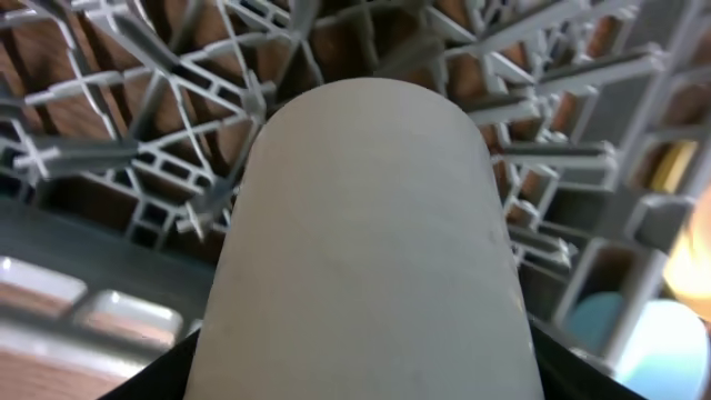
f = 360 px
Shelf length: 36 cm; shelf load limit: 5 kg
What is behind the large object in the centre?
A plastic dish rack
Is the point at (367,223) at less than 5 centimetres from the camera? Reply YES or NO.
NO.
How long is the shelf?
36 cm
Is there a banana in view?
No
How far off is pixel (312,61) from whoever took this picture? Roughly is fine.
21 centimetres.
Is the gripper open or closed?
The gripper's jaws can't be seen clearly enough to tell.
